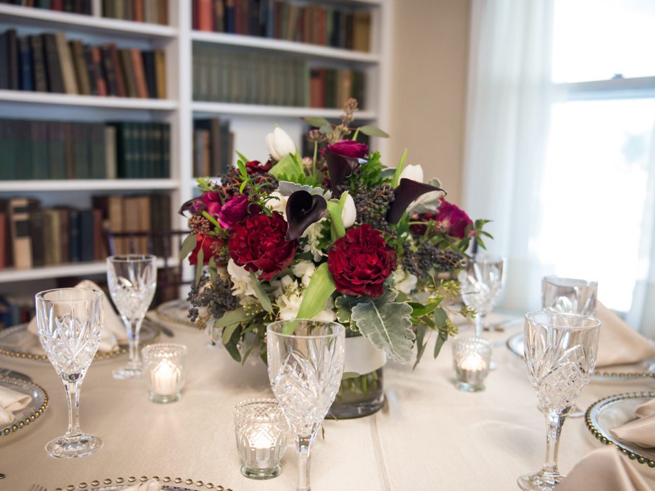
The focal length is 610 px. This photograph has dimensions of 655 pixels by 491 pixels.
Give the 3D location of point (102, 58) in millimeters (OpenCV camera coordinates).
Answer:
(-973, -811, 2646)

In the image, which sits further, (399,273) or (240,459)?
(399,273)

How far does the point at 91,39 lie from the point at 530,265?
2.28 metres

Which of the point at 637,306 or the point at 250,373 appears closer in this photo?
the point at 250,373

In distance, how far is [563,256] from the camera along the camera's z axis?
278 cm

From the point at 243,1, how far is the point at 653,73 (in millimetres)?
1852

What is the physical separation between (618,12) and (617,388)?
2.07 meters

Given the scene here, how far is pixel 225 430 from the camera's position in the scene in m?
0.90

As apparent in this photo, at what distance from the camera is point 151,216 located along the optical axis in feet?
9.34

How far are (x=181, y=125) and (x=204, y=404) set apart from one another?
201cm

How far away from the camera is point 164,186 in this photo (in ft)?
9.15

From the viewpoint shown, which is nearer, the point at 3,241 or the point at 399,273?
the point at 399,273

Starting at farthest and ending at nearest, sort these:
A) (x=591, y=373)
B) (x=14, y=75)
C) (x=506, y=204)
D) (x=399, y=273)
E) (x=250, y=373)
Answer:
(x=506, y=204), (x=14, y=75), (x=250, y=373), (x=399, y=273), (x=591, y=373)

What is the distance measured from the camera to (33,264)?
2.56 meters

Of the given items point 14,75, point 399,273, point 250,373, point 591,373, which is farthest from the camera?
point 14,75

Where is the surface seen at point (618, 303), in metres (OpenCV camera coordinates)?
(1.28, 0.26, 2.72)

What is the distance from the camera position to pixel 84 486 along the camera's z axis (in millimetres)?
664

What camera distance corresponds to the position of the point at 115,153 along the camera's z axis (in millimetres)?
2762

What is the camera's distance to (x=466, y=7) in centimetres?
313

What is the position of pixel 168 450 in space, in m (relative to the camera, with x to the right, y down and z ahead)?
(-0.22, 0.28, 0.83)

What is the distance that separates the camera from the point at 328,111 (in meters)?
3.27

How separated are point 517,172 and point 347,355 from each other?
217 cm

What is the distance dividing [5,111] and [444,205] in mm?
2308
